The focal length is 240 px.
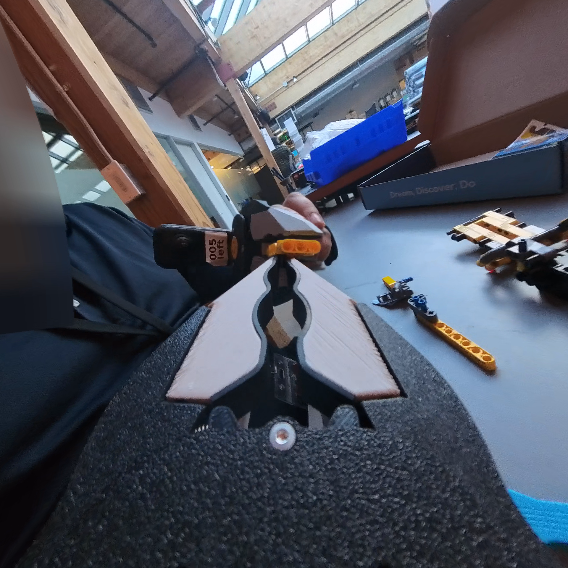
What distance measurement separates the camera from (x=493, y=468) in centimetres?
5.1

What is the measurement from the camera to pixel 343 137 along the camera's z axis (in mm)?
668

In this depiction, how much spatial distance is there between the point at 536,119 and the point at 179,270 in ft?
2.144

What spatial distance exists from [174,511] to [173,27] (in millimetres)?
5406

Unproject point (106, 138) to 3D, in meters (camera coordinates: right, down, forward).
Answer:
(-0.586, -0.478, 0.785)

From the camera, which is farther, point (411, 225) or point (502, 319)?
point (411, 225)

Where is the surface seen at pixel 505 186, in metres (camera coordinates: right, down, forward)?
(0.278, -0.123, 0.300)

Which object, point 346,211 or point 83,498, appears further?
point 346,211

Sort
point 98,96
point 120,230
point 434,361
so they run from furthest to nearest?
1. point 98,96
2. point 120,230
3. point 434,361

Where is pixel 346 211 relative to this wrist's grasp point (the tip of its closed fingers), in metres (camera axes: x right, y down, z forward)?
(0.176, -0.187, 0.511)

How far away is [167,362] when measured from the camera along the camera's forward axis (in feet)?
0.238

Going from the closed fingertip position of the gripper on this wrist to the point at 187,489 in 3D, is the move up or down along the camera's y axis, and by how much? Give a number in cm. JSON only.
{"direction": "down", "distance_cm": 5.2}

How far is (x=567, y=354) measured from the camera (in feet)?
0.456

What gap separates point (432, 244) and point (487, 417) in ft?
0.753

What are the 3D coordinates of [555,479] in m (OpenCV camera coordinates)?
(0.118, 0.085, 0.104)

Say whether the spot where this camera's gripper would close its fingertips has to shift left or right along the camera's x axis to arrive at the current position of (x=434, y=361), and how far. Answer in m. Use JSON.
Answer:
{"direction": "right", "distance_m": 0.112}

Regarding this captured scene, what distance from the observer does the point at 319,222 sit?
0.227 meters

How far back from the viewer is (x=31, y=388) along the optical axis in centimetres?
18.3

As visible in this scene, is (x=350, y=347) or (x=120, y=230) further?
(x=120, y=230)

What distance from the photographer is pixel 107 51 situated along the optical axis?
331.9 cm

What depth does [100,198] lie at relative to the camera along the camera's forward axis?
3259mm

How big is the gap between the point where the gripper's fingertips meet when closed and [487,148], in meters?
0.584

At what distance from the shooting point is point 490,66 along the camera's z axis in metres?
0.454

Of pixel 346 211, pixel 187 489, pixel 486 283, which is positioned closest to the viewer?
pixel 187 489

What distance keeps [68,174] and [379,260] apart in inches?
168.48

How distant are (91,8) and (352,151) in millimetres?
4242

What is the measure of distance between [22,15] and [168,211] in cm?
61.5
